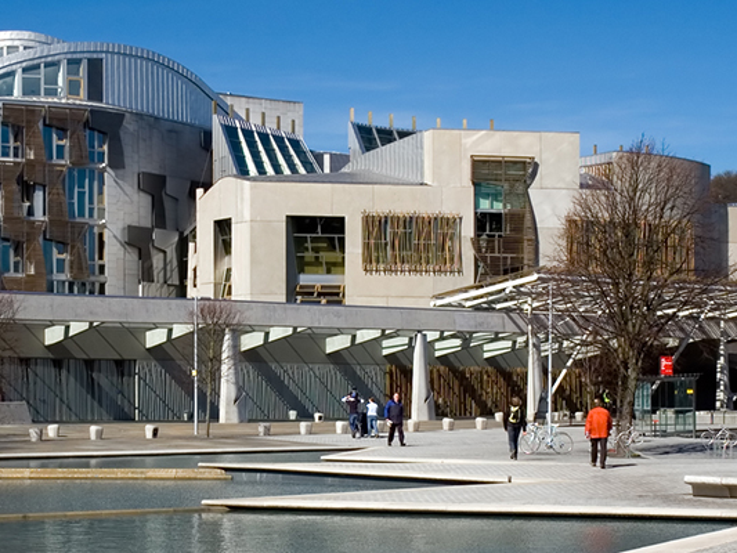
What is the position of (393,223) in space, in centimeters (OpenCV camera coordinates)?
(109, -237, 6880)

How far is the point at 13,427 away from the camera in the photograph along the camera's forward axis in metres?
49.1

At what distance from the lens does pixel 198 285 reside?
71.8 metres

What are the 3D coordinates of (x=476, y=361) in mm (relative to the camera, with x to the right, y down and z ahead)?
(4644, 3690, 67450)

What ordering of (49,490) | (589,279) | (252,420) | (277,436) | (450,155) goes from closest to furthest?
1. (49,490)
2. (589,279)
3. (277,436)
4. (252,420)
5. (450,155)

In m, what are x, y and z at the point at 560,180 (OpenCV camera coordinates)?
(8.83, -4.44, 72.25)

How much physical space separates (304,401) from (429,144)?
48.3ft

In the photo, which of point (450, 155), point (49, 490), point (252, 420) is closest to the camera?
point (49, 490)

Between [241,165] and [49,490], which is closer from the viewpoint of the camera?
[49,490]

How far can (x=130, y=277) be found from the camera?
75220mm

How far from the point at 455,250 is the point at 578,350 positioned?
16.9 metres

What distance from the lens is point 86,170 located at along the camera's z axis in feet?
237

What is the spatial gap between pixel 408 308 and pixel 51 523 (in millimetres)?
39753

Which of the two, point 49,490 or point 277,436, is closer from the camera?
point 49,490

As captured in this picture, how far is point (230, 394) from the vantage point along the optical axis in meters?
55.8

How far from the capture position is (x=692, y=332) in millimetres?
65087

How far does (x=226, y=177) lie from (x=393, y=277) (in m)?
8.89

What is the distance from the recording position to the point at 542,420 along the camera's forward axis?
60.4 m

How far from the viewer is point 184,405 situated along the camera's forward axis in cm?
5990

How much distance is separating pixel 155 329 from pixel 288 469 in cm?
2718

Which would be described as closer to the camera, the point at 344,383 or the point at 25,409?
the point at 25,409

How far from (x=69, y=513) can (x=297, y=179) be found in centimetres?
4925

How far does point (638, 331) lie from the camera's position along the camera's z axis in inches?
1370
